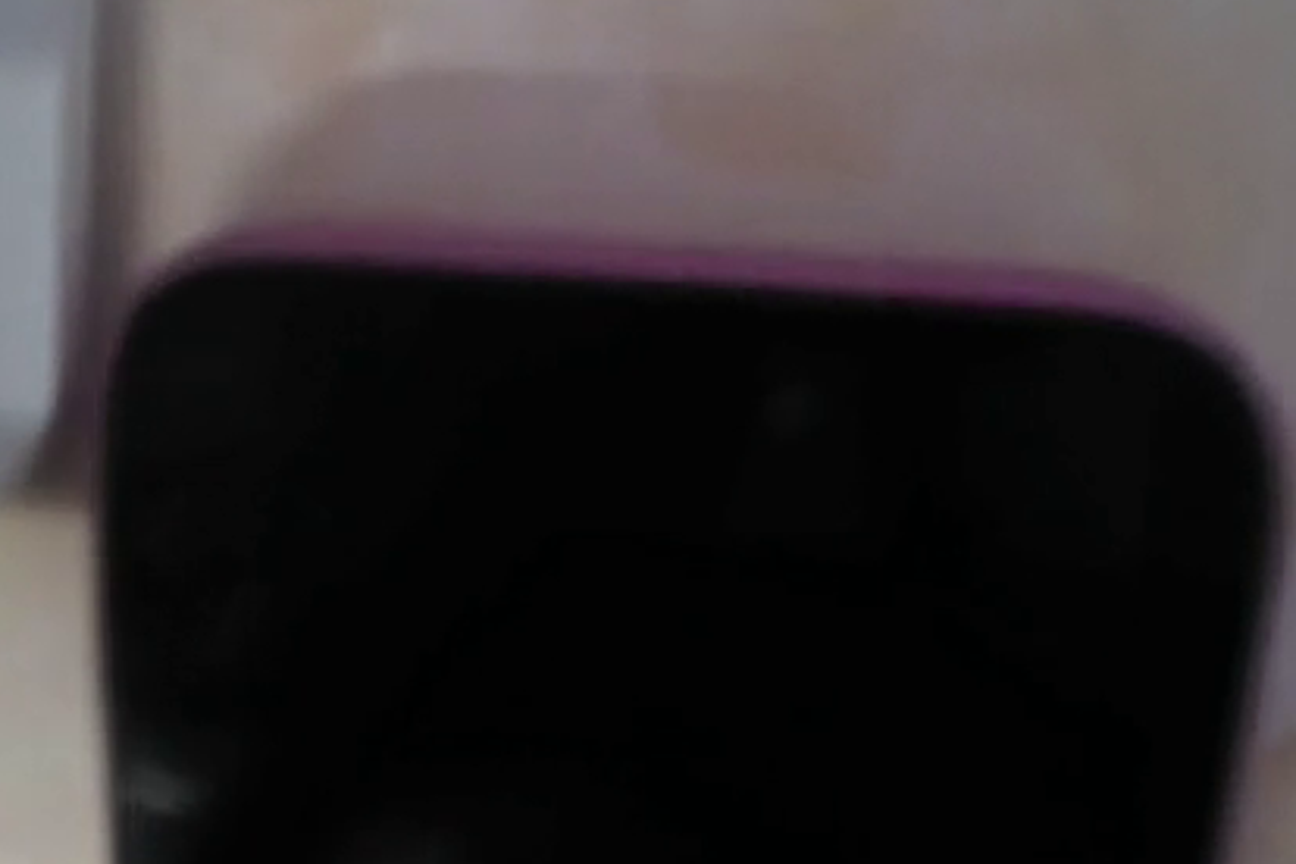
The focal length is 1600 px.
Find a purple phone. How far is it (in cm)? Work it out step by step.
Location: (684, 680)
Edge pixels: (107, 680), (1249, 685)
Apparent span = √((1249 − 107)² + (685 − 680)²) = 1142 px
Actual span ≈ 7.4 cm
Distance from the camera = focal length × actual span ÷ apparent span = 1600 × 7.4 ÷ 1142 = 10.4 cm
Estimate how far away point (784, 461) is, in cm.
9.4
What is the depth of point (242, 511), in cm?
10.1
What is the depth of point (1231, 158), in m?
0.090
